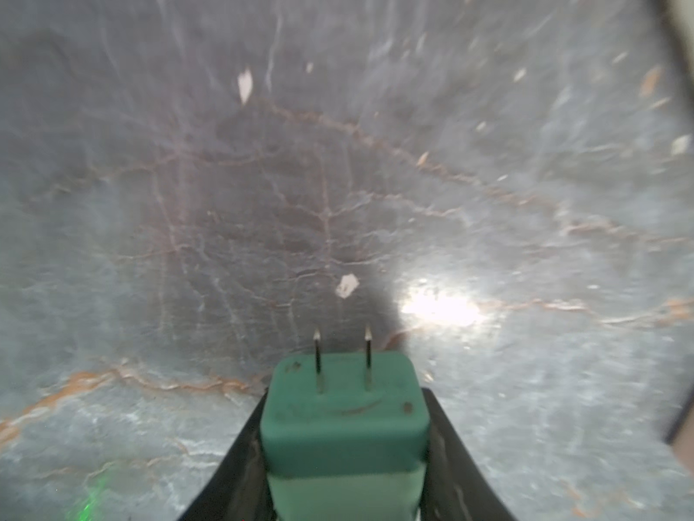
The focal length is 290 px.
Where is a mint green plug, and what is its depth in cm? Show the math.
Pixel: (345, 420)
Endpoints: (260, 436), (427, 436)
Apparent size = 427 − 260 = 167 px
True size ≈ 3.9 cm
Depth = focal length × true size / apparent size = 290 × 3.9 / 167 = 6.8 cm
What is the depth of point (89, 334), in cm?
9.4
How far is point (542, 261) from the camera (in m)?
0.095
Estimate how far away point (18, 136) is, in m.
0.075
